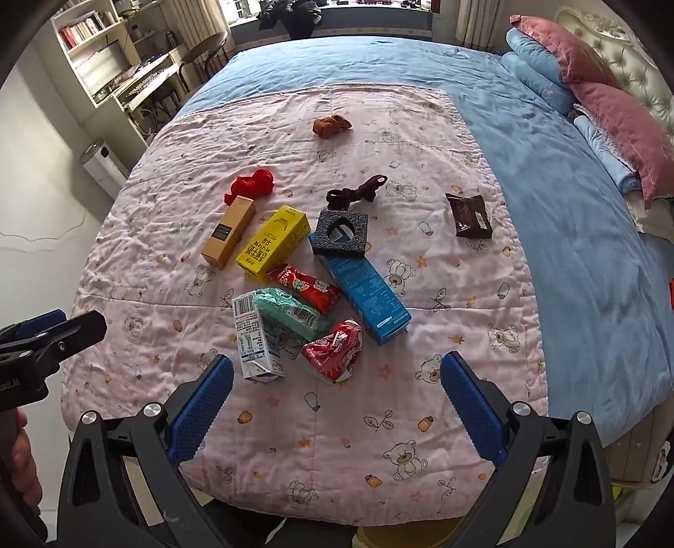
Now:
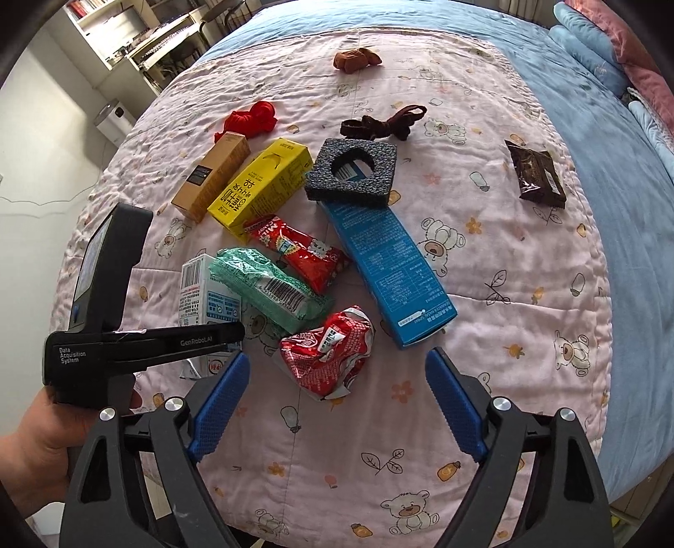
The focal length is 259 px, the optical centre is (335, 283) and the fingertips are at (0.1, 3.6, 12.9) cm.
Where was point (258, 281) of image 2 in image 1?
[287, 309]
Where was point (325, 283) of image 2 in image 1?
[328, 307]
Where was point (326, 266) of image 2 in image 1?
[327, 296]
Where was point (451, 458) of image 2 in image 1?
[425, 414]
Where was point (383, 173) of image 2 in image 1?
[360, 235]
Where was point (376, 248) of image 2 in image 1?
[359, 283]
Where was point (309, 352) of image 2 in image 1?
[326, 348]
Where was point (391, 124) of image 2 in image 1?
[362, 190]
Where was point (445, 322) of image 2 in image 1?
[405, 323]
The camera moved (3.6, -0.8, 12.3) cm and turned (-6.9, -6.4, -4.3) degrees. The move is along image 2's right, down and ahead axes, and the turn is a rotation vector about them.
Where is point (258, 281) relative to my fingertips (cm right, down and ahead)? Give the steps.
Match in image 1: (287, 309)
Lens distortion: small
Corrected for the turn = (287, 309) rotated by (6.9, 6.4, 4.3) degrees = (316, 275)
Disparity in x = 316 - 258 = 58 px
Pixels from centre = 316 - 335 = -19 px
Depth = (focal length * move right - pixels from centre * move ahead) / disparity = (259 * 3.6 - (-19) * 12.3) / 58 = (932.4 - (-233.7)) / 58 = 1166.1 / 58 = 20.1 cm
Right of the camera ≈ -6.2 cm
Down from the camera ≈ -0.2 cm
Offset = (right, down, depth) - fingertips = (-6.2, -0.2, 20.1) - (0.1, 3.6, 12.9) = (-6.3, -3.8, 7.2) cm
Between the fingers? no
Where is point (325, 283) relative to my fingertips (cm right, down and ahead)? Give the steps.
Match in image 1: (328, 307)
Lens distortion: small
Corrected for the turn = (328, 307) rotated by (6.9, 6.4, 4.3) degrees = (356, 276)
Disparity in x = 356 - 325 = 31 px
Pixels from centre = 356 - 335 = 21 px
Depth = (focal length * move right - pixels from centre * move ahead) / disparity = (259 * 3.6 - 21 * 12.3) / 31 = (932.4 - 258.3) / 31 = 674.1 / 31 = 21.7 cm
Right of the camera = (x - centre x) * depth / focal length = (325 - 335) * 21.7 / 259 = -0.8 cm
Down from the camera = (y - centre y) * depth / focal length = (283 - 283) * 21.7 / 259 = 0.0 cm
Offset = (right, down, depth) - fingertips = (-0.8, 0.0, 21.7) - (0.1, 3.6, 12.9) = (-0.9, -3.6, 8.8) cm
Between the fingers? no
